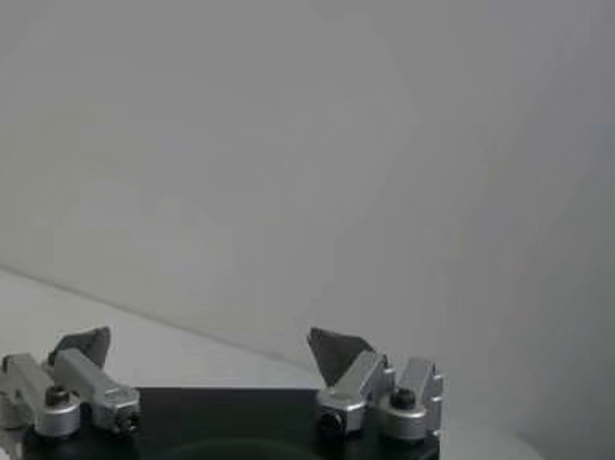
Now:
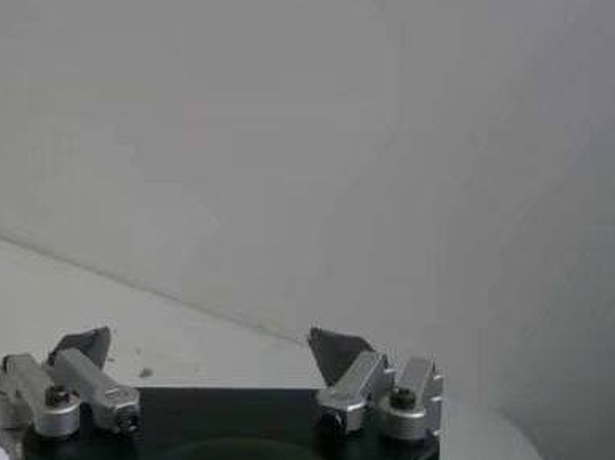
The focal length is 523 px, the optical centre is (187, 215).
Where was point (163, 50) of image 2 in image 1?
[173, 91]
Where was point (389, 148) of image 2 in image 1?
[396, 179]
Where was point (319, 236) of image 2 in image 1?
[331, 266]
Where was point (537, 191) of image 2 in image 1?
[543, 217]
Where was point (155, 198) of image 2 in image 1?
[170, 233]
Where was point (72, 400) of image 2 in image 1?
on the gripper
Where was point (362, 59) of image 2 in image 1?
[366, 95]
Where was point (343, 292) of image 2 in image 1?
[357, 319]
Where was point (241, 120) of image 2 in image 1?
[251, 156]
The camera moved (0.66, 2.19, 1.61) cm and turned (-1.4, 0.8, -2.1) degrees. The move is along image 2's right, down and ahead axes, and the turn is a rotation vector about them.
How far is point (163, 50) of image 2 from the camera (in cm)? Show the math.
Match in image 1: (173, 91)
Lens distortion: small
Corrected for the turn = (173, 91) rotated by (1.4, -0.8, 2.1) degrees = (170, 77)
Parallax in y = 77 - 50 = 27 px
Pixels from centre = 77 - 215 = -138 px
Depth = (focal length · move down - pixels from centre · move ahead) / parallax = (523 · 2.19 - (-138) · 1.61) / 27 = (1145.37 - (-222.18)) / 27 = 1367.55 / 27 = 50.6 cm
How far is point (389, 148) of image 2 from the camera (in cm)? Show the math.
Match in image 1: (396, 179)
Lens distortion: small
Corrected for the turn = (396, 179) rotated by (1.4, -0.8, 2.1) degrees = (389, 174)
Parallax in y = 174 - 148 = 26 px
Pixels from centre = 174 - 215 = -41 px
Depth = (focal length · move down - pixels from centre · move ahead) / parallax = (523 · 2.19 - (-41) · 1.61) / 26 = (1145.37 - (-66.01)) / 26 = 1211.38 / 26 = 46.6 cm
